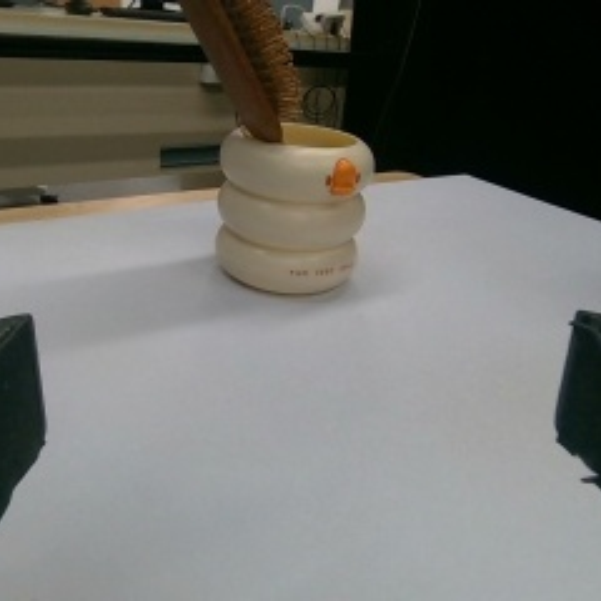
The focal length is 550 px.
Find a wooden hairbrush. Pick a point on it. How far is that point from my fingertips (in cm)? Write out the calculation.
Where the fingertips would meet: pixel (287, 336), depth ≈ 11.4 cm
Wooden hairbrush: pixel (239, 31), depth ≈ 29.1 cm
Forward = object depth − fingertip depth = 29.1 − 11.4 = 17.7 cm
Right of the fingertips ≈ -1.1 cm
Down from the fingertips ≈ -15.2 cm
Distance = √(forward² + right² + down²) = √(17.7² + (-1.1)² + (-15.2)²) = 23.4 cm
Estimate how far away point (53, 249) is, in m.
0.411
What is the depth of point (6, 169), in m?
1.412
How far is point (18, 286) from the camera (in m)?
0.354
